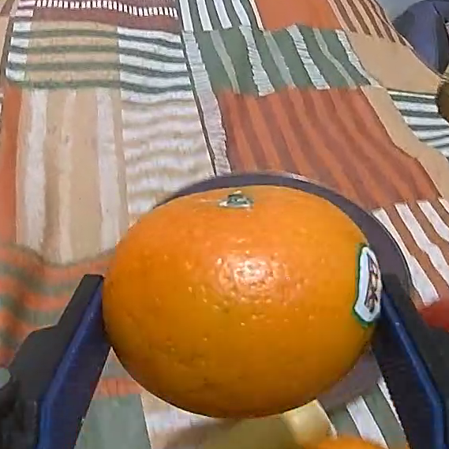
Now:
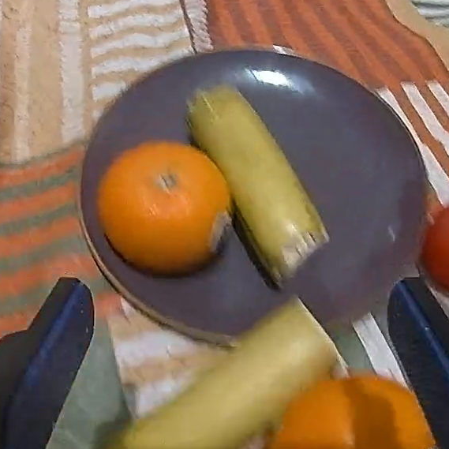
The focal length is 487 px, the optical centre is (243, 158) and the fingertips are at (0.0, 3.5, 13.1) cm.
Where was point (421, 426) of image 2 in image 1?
out of view
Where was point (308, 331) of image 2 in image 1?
[308, 405]
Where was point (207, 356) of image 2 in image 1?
[222, 426]
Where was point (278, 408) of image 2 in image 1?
out of view
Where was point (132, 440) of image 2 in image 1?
out of view
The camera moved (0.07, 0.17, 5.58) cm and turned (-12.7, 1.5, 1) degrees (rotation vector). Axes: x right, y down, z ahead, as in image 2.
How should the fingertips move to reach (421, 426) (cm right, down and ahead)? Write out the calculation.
Match in image 1: out of view, so can't triangulate
Depth ≈ 14.3 cm
Right of the camera ≈ 6.2 cm
Down from the camera ≈ 9.4 cm
From the fingertips = (right, down, depth) - fingertips = (6.2, 9.4, 14.3) - (0.0, 3.5, 13.1) = (6.2, 5.9, 1.2) cm
Between the fingers? no
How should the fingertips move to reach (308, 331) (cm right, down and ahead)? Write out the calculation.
Match in image 1: (308, 405)
Lens distortion: too large to triangulate
Depth ≈ 17.8 cm
Right of the camera ≈ 2.5 cm
Down from the camera ≈ 6.7 cm
From the fingertips = (right, down, depth) - fingertips = (2.5, 6.7, 17.8) - (0.0, 3.5, 13.1) = (2.5, 3.2, 4.7) cm
Between the fingers? no
